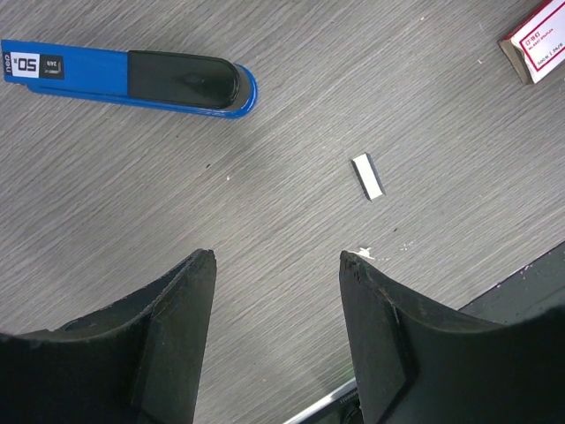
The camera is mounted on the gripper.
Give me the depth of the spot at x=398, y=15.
23.9 centimeters
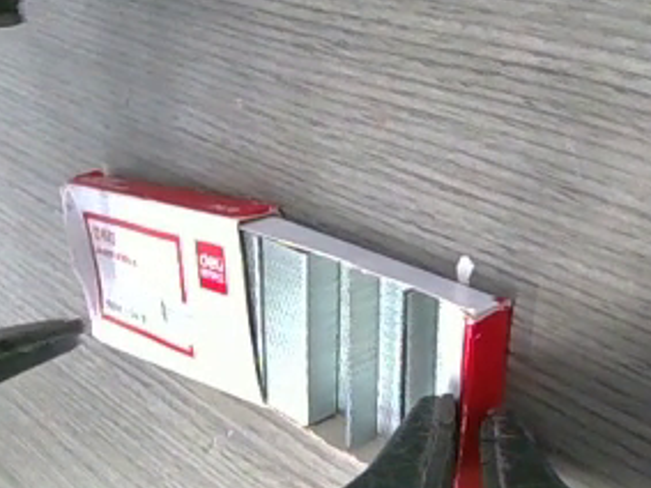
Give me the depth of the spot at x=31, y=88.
25.0 centimeters
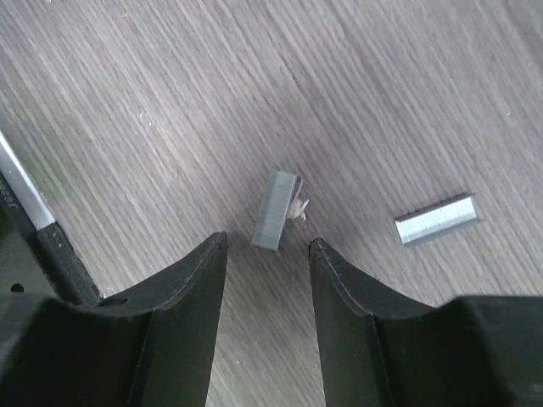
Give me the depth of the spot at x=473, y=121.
14.7 centimeters
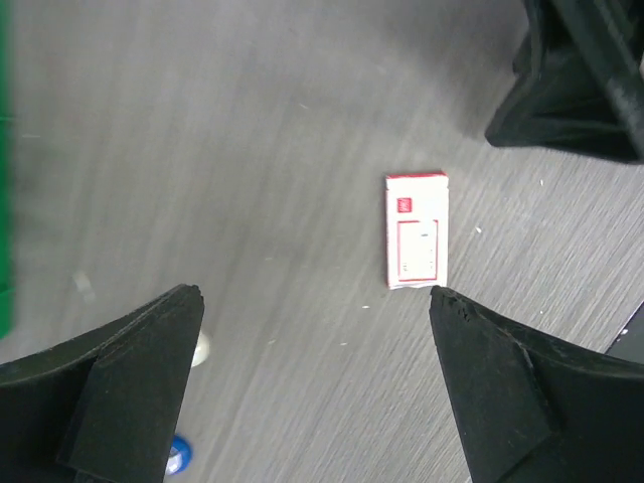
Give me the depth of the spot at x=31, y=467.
6.5 centimeters
